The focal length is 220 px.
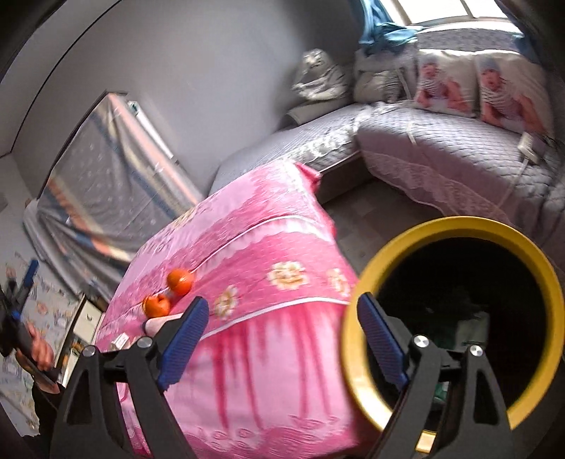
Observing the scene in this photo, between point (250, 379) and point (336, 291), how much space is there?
0.152 metres

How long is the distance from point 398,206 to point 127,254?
2159 mm

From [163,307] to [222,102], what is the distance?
191.8 cm

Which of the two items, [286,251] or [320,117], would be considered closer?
[286,251]

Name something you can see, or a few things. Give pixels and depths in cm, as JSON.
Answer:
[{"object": "grey sofa", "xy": [441, 148], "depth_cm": 51.2}, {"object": "bin", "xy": [357, 357], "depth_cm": 17.7}, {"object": "pale tube-like scrap", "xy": [153, 324], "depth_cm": 29.9}, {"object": "pink cloth", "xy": [268, 254], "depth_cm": 31.3}]

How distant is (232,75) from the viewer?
1508 millimetres

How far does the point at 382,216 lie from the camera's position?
1050mm

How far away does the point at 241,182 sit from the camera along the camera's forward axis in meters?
0.629

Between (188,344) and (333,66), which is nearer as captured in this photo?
(188,344)

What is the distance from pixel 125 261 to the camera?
1643mm

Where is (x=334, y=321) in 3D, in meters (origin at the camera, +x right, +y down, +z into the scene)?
(0.056, 0.090, 0.222)

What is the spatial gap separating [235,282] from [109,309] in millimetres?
594

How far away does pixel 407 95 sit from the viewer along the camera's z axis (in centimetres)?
98.3

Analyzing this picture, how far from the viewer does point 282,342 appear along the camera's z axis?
201 millimetres

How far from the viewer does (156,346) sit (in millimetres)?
69

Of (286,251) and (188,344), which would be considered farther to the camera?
(286,251)

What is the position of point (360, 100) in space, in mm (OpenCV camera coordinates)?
(618, -1116, 1390)

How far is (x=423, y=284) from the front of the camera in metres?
0.255
